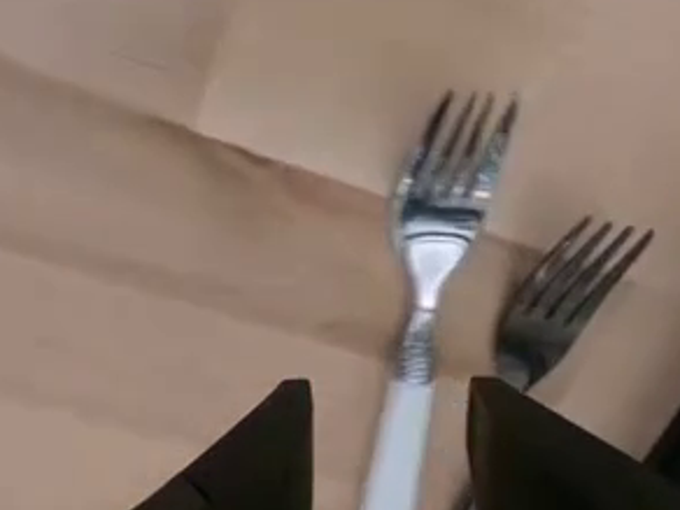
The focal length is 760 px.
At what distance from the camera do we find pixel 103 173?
0.182 m

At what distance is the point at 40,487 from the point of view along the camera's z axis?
0.733 feet

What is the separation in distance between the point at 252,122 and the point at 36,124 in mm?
50

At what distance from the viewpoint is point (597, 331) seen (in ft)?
0.702

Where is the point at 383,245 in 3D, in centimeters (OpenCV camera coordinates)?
(1.1, -0.2, 19.7)

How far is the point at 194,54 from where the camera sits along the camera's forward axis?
172 mm

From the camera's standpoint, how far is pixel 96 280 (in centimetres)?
19.5

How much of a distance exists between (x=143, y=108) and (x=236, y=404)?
3.45 inches

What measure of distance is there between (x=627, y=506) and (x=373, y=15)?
5.08 inches

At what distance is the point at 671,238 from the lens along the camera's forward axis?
202 millimetres

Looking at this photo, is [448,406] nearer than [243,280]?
No

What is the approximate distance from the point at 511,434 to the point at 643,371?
0.151 metres

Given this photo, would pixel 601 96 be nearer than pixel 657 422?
Yes

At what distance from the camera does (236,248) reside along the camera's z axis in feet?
0.635

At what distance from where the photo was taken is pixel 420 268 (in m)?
0.199

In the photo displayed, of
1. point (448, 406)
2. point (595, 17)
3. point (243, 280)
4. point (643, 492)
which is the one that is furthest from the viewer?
point (448, 406)

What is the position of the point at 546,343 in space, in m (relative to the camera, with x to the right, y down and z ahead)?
(0.057, 0.025, 0.210)

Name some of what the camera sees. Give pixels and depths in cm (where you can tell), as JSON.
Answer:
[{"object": "dark fork", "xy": [522, 378]}, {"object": "white-handled fork", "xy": [418, 378], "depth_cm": 21.4}]
